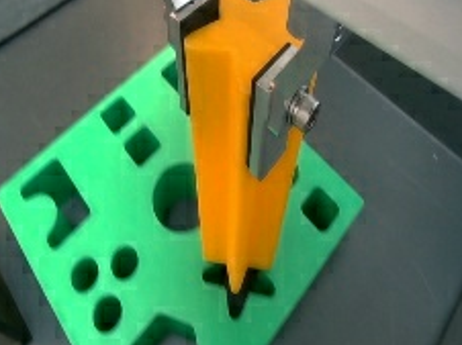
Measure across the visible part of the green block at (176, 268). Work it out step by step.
Real span ≈ 24.4 cm
Edges: (27, 163), (273, 336)
Apparent span = √((273 - 27)² + (336 - 163)²) = 301 px
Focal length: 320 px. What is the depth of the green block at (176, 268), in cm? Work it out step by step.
Distance = focal length × real span / apparent span = 320 × 24.4 / 301 = 25.9 cm
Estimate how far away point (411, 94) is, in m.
0.36
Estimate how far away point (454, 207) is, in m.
0.33
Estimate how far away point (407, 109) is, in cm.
37.3
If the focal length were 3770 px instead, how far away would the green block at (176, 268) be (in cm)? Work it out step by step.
Distance = focal length × real span / apparent span = 3770 × 24.4 / 301 = 305.6 cm
